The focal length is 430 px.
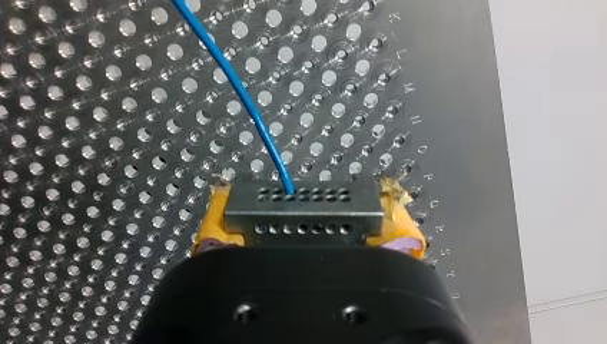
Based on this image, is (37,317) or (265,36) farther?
(37,317)

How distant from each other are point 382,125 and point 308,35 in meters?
0.070

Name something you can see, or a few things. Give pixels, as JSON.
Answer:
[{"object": "blue cable", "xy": [236, 86]}, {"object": "grey connector", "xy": [301, 211]}]

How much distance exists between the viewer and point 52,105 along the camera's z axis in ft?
0.870

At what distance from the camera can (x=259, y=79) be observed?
0.831 feet

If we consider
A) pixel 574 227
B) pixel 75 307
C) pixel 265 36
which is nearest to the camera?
pixel 265 36

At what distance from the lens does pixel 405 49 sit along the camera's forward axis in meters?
0.243

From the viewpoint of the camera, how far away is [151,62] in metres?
0.252

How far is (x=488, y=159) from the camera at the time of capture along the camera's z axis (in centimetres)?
27.0

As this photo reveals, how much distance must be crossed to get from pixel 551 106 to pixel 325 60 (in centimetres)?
23.3

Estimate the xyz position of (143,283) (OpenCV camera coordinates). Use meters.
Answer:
(-0.119, 0.080, 0.323)

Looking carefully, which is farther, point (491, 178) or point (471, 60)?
point (491, 178)

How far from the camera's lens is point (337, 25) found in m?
0.239

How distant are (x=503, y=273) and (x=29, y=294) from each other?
35.5 centimetres

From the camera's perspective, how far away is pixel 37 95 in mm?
263

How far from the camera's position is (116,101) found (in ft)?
0.861

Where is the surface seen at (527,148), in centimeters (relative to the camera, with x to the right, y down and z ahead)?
(20.1, -2.5, 38.4)

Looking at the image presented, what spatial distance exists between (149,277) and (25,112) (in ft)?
0.457
